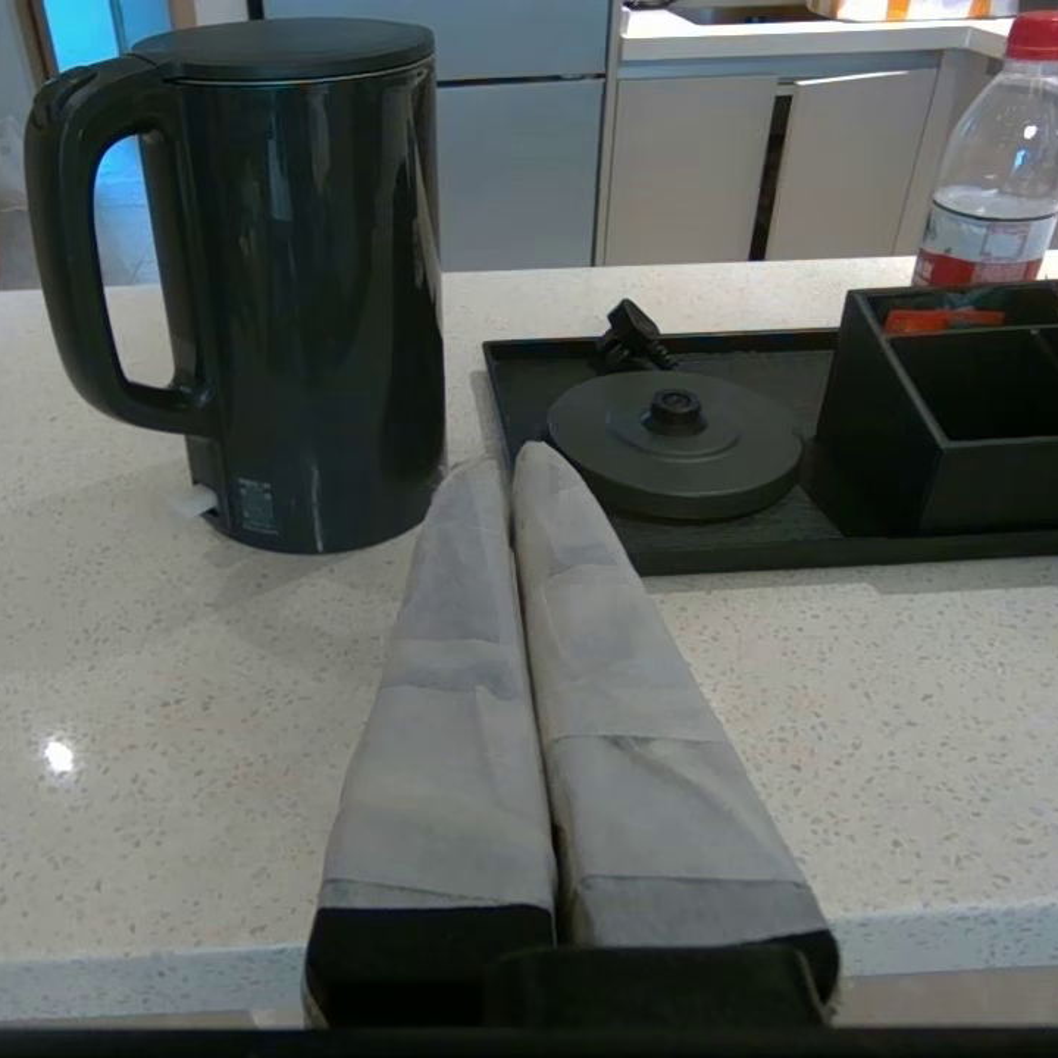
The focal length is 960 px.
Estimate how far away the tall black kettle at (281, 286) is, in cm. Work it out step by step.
Real span ≈ 17.3 cm
Edge pixels: (44, 293), (439, 282)
Span in the image = √((439 - 44)² + (293 - 282)²) = 395 px
Depth = focal length × real span / span in the image = 960 × 17.3 / 395 = 42.0 cm
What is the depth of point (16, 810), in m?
0.360
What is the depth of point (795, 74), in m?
1.823
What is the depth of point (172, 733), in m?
0.388
